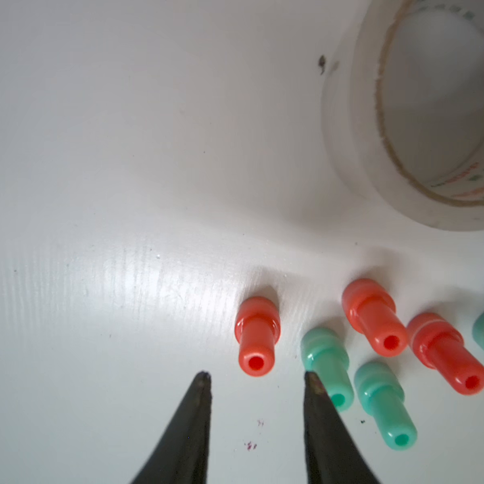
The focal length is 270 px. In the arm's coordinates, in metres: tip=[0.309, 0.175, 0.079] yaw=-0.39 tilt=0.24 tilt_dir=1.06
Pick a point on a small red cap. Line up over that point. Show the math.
Small red cap: pixel (440, 350)
Spot straight below the gripper: (255, 317)
Offset right in the picture ≈ 0.100 m
Offset up in the picture ≈ -0.017 m
Picture right, in the arm's axes = (cos(yaw), sin(yaw)) = (cos(-0.39), sin(-0.39)) = (0.925, -0.380)
Picture up, in the arm's axes = (-sin(yaw), cos(yaw)) = (0.380, 0.925)
Move = offset right × picture right + offset up × picture up = 0.100 × (0.925, -0.380) + (-0.017) × (0.380, 0.925) = (0.086, -0.054) m
Target = tip + move = (0.309, 0.175) + (0.086, -0.054) = (0.395, 0.121) m
Distance to move = √(0.086² + (-0.054)²) = 0.102 m
Lined up before moving (within 0.02 m)? 0.102 ≥ 0.02, so no
